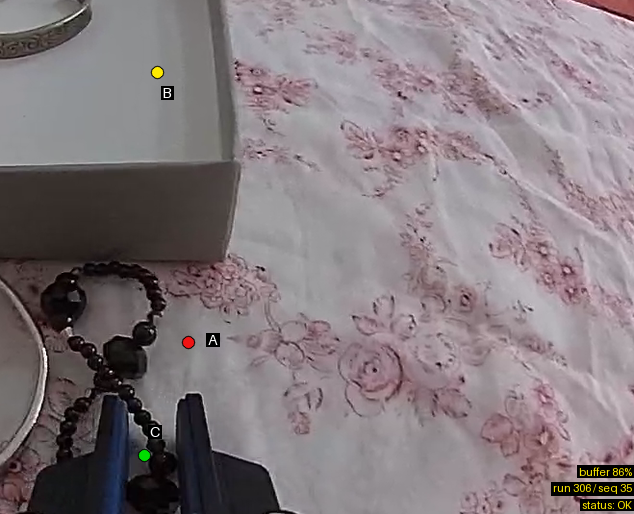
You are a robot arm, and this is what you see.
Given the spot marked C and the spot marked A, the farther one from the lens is the spot marked A.
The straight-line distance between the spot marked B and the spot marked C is 5.7 in.
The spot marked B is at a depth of 8.2 in.
